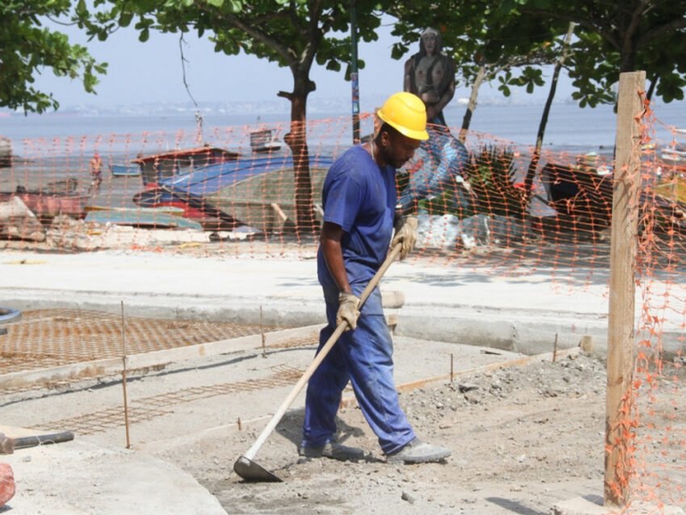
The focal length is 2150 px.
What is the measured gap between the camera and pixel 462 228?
25.7 metres

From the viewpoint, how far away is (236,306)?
60.6 ft

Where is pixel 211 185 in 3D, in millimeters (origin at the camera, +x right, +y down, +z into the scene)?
(-2175, -1187, 35368)

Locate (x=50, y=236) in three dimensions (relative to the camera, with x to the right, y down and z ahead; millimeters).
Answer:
(-4310, -302, 31574)

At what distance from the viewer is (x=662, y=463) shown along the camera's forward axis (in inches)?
411

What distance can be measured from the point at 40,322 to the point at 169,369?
3567 millimetres

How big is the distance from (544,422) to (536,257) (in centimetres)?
1213

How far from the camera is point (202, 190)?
3531 cm

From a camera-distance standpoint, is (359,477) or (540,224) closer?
(359,477)

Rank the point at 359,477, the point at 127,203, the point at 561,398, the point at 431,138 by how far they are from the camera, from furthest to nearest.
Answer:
the point at 127,203 > the point at 431,138 > the point at 561,398 > the point at 359,477

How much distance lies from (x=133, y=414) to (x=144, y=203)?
25.5 meters

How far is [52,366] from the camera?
1486 centimetres

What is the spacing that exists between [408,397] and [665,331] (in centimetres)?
259

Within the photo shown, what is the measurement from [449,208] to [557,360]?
11.8 metres

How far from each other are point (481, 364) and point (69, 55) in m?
22.7

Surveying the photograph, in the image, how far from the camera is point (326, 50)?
3129cm

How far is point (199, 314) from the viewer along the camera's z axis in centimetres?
1858

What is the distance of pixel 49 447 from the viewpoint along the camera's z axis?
992 centimetres

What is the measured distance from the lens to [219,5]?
25.6 m

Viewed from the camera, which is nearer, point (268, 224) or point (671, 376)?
point (671, 376)

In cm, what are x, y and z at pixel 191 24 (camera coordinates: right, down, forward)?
(-208, -320, 2951)

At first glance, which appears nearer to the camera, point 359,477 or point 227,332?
point 359,477

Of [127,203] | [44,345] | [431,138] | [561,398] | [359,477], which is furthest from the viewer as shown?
[127,203]
